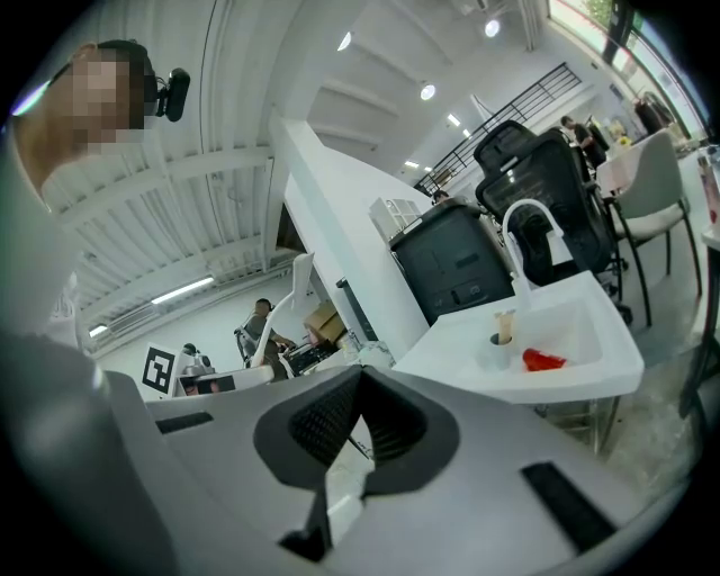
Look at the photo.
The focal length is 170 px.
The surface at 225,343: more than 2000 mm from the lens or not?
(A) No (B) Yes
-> (B)
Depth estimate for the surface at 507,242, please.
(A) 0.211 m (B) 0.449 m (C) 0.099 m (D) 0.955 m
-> (B)
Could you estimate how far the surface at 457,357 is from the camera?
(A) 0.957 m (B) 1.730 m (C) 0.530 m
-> (C)
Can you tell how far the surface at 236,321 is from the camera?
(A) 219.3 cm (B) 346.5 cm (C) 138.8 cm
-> (B)
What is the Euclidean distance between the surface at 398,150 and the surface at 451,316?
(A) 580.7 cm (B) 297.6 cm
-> (A)
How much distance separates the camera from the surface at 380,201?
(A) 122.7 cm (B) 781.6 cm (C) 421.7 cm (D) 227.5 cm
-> (D)
